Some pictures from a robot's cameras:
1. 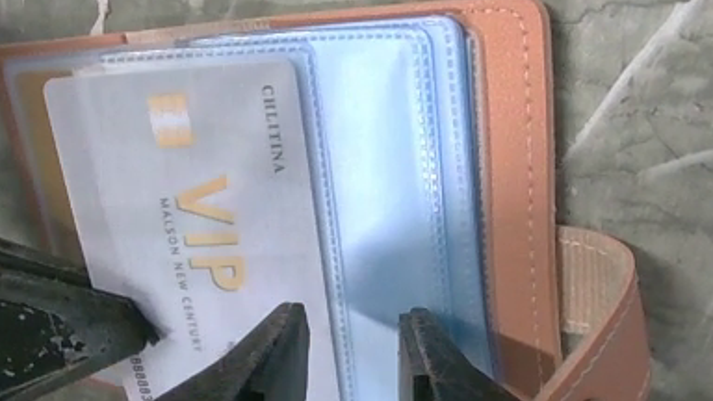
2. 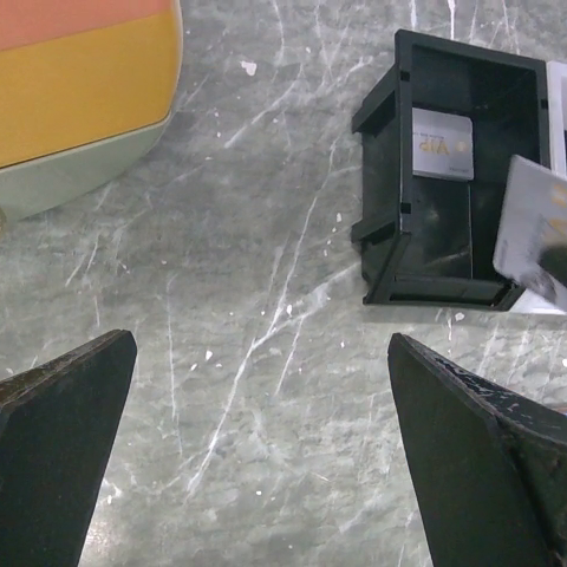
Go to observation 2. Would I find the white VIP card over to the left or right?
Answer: right
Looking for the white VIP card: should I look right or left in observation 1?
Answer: left
